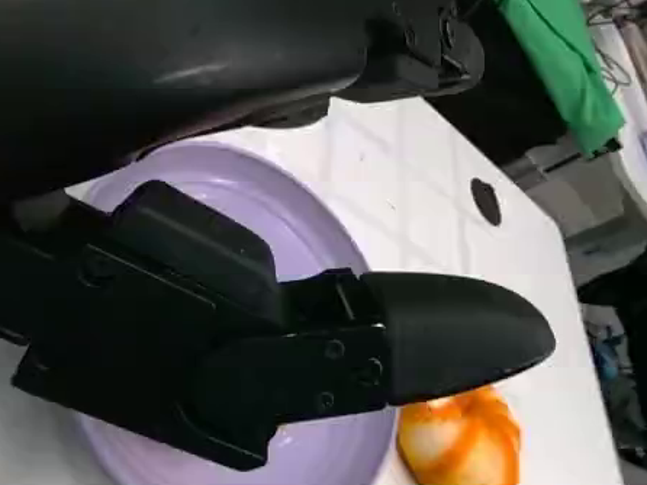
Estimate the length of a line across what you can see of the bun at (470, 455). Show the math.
True span ≈ 7.4 cm
Opposite edges: (410, 471), (521, 443)
Span in pixels = √((521 − 410)² + (471 − 443)²) = 114 px
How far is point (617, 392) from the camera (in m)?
1.659
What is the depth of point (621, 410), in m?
1.636
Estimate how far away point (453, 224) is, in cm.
55.0
